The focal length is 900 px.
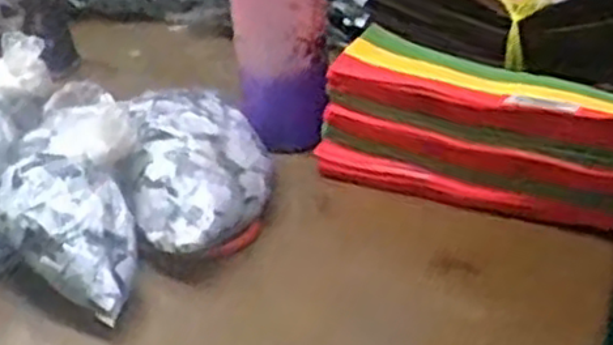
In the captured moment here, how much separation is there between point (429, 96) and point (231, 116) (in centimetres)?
19.7

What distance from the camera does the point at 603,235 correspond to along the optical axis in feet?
2.51

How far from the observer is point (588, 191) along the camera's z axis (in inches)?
29.19

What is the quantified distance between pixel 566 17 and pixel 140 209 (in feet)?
1.34

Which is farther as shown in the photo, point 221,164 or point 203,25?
point 203,25

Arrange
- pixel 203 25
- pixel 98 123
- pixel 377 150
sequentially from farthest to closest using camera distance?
pixel 203 25, pixel 377 150, pixel 98 123

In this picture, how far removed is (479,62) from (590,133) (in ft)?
0.48

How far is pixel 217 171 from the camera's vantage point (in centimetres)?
76.9

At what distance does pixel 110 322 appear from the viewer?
67.2cm

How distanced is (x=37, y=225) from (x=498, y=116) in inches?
15.08

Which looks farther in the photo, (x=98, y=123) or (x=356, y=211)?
(x=356, y=211)

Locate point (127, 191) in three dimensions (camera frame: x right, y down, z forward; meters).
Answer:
(-0.151, 0.016, 0.755)

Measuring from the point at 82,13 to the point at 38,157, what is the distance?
0.57 metres

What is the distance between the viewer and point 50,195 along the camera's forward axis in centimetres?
70.7

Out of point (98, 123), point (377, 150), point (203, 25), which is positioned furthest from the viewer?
point (203, 25)

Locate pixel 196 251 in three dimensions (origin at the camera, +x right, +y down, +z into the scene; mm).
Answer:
(-91, 65, 740)

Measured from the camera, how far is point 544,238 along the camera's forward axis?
776 millimetres

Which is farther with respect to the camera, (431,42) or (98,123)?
(431,42)

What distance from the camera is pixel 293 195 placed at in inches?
32.55

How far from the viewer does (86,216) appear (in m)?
0.70

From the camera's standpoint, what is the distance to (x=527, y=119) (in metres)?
0.74

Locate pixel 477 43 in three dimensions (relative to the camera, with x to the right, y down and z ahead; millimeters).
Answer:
(158, -119, 830)

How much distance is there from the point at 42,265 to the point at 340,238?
26.4 cm
